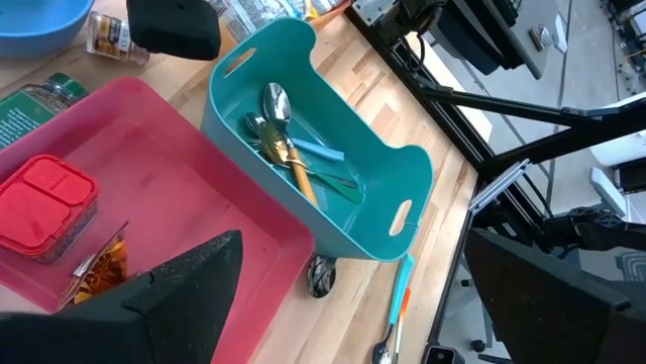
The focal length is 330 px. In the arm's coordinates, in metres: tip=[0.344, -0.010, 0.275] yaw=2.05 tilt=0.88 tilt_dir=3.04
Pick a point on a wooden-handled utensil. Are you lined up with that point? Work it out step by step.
Wooden-handled utensil: at (299, 174)
Spot straight below the gripper: (180, 284)
Gap right in the picture ≈ 0.124 m
Gap up in the picture ≈ 0.143 m
Picture right, in the arm's axes = (cos(yaw), sin(yaw)) = (cos(2.05), sin(2.05)) = (-0.461, 0.887)
Picture up, in the arm's axes = (-sin(yaw), cos(yaw)) = (-0.887, -0.461)
Move = gap right × picture right + gap up × picture up = 0.124 × (-0.461, 0.887) + 0.143 × (-0.887, -0.461) = (-0.184, 0.044) m
New position = tip + move = (0.344, -0.010) + (-0.184, 0.044) = (0.160, 0.034) m
Distance to move = √((-0.184)² + 0.044²) = 0.189 m
Lined up (within 0.02 m)? 0.189 ≥ 0.02, so no
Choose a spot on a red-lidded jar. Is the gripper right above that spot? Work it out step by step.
Red-lidded jar: at (44, 194)
Spot straight below the gripper: (180, 284)
Gap right in the picture ≈ -0.114 m
Gap up in the picture ≈ 0.052 m
Picture right, in the arm's axes = (cos(yaw), sin(yaw)) = (cos(2.05), sin(2.05)) = (-0.461, 0.887)
Picture up, in the arm's axes = (-sin(yaw), cos(yaw)) = (-0.887, -0.461)
Move = gap right × picture right + gap up × picture up = -0.114 × (-0.461, 0.887) + 0.052 × (-0.887, -0.461) = (0.006, -0.125) m
New position = tip + move = (0.344, -0.010) + (0.006, -0.125) = (0.350, -0.135) m
Distance to move = √(0.006² + (-0.125)²) = 0.125 m
Lined up (within 0.02 m)? 0.125 ≥ 0.02, so no
